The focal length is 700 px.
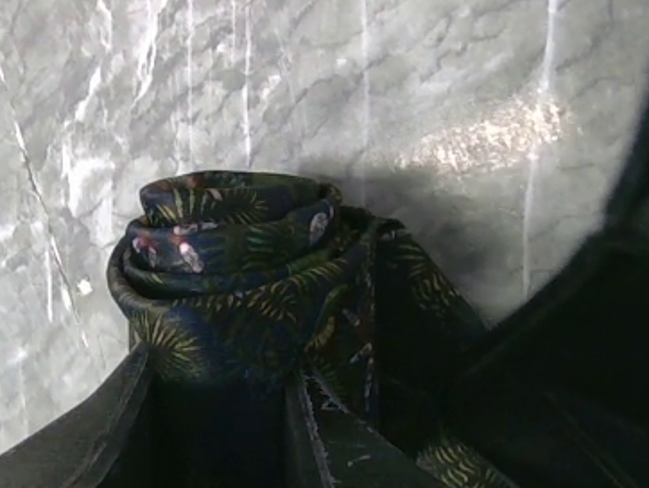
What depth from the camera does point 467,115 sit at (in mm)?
158

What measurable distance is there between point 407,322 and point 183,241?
0.192ft

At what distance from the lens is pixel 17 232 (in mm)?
238

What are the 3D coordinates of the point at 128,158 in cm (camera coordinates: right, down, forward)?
(-5.9, -2.6, 20.8)

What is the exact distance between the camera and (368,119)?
16.9 cm

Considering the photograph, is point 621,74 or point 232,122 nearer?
point 621,74

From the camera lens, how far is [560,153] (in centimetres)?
15.0

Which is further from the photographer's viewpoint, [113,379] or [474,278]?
[474,278]

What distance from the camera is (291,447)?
0.102m

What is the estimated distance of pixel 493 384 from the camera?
0.414 ft

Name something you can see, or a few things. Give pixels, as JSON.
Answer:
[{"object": "dark leaf-patterned fabric tie", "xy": [228, 295]}]

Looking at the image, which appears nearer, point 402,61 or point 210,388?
point 210,388

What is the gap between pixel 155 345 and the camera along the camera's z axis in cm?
11.9

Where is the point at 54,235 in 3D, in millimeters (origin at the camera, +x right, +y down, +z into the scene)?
(-91, -3, 229)

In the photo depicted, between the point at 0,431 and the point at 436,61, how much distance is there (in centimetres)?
21.3

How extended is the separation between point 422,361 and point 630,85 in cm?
6.9

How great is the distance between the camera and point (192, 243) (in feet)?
0.393

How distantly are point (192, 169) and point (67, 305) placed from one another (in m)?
0.073
